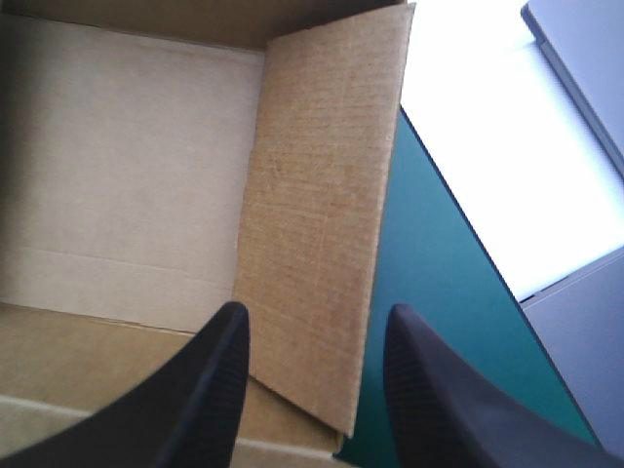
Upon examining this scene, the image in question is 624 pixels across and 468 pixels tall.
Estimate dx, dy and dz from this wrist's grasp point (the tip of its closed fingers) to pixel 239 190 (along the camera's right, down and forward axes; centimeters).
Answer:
(-4.6, -4.5, 18.0)

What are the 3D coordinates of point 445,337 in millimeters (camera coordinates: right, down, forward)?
(84, 79, 302)

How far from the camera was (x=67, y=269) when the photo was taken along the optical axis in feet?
0.999

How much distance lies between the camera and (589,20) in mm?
325

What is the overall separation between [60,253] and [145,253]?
53mm

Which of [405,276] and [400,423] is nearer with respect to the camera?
[400,423]

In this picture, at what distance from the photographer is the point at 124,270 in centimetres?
30.5

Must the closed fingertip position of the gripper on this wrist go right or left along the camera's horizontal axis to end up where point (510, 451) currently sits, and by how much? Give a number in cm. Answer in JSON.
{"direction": "right", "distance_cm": 2.5}

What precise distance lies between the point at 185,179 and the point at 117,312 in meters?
0.093

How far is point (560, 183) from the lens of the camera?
1.103 feet

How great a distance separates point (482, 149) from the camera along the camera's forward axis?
337 mm

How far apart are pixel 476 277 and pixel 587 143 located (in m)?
0.128

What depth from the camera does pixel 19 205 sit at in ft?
1.004

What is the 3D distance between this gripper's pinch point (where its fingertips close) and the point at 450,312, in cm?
20.2

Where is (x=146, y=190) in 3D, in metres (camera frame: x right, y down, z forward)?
(-0.103, -0.013, 0.304)

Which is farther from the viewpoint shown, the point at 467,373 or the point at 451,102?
the point at 451,102

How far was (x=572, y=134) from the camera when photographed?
0.335m

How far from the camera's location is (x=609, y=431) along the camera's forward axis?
32.0cm

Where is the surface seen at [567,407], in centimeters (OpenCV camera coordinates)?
(15.9, 12.1, 30.1)

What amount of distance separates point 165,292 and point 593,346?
0.283m

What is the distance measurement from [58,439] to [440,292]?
26.5cm

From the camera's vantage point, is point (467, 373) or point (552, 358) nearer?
point (467, 373)

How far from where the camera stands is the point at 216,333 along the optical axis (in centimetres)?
9.9

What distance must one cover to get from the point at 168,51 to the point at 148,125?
48 mm

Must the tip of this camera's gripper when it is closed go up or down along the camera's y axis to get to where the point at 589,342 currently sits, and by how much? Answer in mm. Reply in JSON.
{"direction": "down", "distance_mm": 55}
